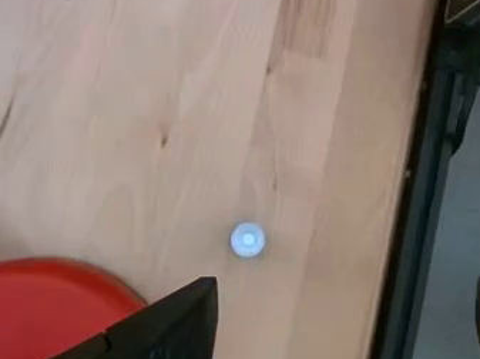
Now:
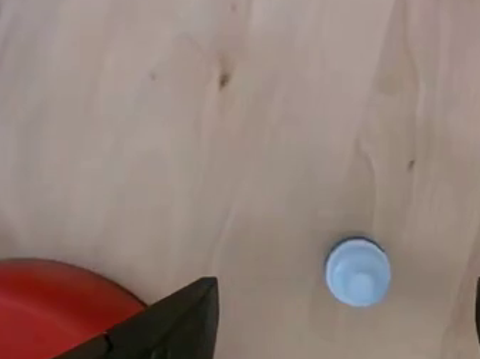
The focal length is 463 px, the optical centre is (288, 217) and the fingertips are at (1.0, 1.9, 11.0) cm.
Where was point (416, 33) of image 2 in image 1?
[272, 115]
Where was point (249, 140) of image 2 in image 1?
[181, 176]
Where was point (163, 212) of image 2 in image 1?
[128, 222]
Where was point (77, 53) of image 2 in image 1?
[68, 127]
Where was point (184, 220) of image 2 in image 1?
[142, 225]
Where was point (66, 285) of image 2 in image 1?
[67, 271]
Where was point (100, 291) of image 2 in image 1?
[90, 273]
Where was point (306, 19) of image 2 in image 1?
[211, 106]
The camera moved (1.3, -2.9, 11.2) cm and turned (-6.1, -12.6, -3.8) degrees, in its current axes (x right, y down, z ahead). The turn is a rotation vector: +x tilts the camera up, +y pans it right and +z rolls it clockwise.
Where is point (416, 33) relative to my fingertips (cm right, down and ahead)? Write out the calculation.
In image 1: (272, 115)
Lens distortion: small
Without the rotation = (272, 115) rotated by (6.1, 12.6, 3.8) degrees = (385, 62)
Parallax in x = 385 - 416 = -31 px
Pixels from centre = 385 - 288 = 97 px
Depth = (focal length · move right - pixels from centre · move ahead) / parallax = (463 · 1.3 - 97 · 11.2) / (-31) = (601.9 - 1086.4) / (-31) = -484.5 / (-31) = 15.6 cm
Right of the camera = (x - centre x) · depth / focal length = (416 - 288) · 15.6 / 463 = 4.3 cm
Down from the camera = (y - centre y) · depth / focal length = (33 - 217) · 15.6 / 463 = -6.2 cm
From the fingertips = (right, down, depth) - fingertips = (4.3, -6.2, 15.6) - (1.0, 1.9, 11.0) = (3.3, -8.1, 4.6) cm
Would closing now pinch that exact spot? no
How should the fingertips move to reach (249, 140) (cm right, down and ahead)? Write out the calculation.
In image 1: (181, 176)
Lens distortion: small
Without the rotation = (181, 176) rotated by (6.1, 12.6, 3.8) degrees = (288, 124)
Parallax in x = 288 - 249 = 39 px
Pixels from centre = 288 - 288 = 0 px
Depth = (focal length · move right - pixels from centre · move ahead) / parallax = (463 · 1.3 - 0 · 11.2) / 39 = (601.9 - 0) / 39 = 601.9 / 39 = 15.4 cm
Right of the camera = (x - centre x) · depth / focal length = (249 - 288) · 15.4 / 463 = -1.3 cm
Down from the camera = (y - centre y) · depth / focal length = (140 - 217) · 15.4 / 463 = -2.6 cm
From the fingertips = (right, down, depth) - fingertips = (-1.3, -2.6, 15.4) - (1.0, 1.9, 11.0) = (-2.3, -4.5, 4.4) cm
Would closing now pinch that exact spot? no
